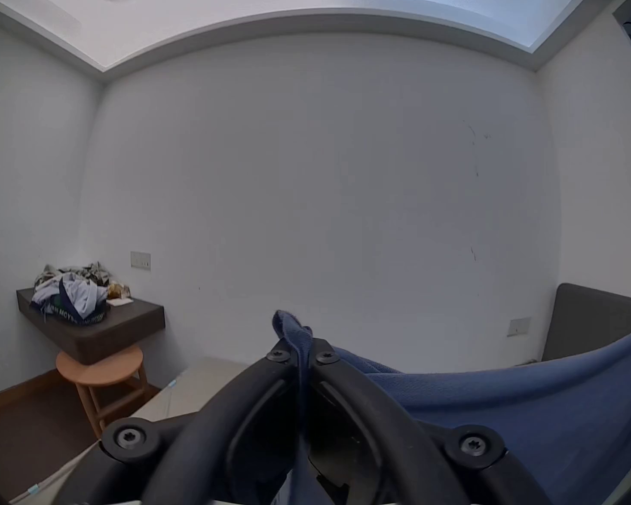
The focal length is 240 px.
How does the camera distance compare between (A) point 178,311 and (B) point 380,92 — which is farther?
(A) point 178,311

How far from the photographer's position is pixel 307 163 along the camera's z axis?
42.82 inches

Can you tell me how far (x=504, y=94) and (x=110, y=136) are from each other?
2.602 m

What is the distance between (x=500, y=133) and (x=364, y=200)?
879 millimetres

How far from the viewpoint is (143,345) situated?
128.0 cm

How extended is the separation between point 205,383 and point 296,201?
957 millimetres

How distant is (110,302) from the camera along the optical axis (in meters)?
1.080

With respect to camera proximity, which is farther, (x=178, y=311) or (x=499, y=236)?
(x=178, y=311)

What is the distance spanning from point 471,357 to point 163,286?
1.744m

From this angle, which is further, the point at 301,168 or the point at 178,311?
the point at 178,311

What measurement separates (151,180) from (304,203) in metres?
0.937

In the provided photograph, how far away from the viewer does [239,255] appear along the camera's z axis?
115.2 centimetres

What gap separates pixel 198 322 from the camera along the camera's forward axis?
3.963 feet

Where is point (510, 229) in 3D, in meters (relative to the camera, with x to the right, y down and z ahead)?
(1.012, -0.095, 1.009)

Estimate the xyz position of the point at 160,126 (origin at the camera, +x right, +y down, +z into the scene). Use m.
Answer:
(-0.936, -0.749, 1.150)

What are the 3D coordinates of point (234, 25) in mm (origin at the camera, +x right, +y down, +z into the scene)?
(-453, -1270, 917)

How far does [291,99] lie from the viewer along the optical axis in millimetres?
1069

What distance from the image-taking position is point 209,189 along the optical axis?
114.5 centimetres

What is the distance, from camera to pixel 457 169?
3.343ft

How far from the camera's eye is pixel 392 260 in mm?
1083

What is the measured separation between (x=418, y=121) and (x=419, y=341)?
1079mm
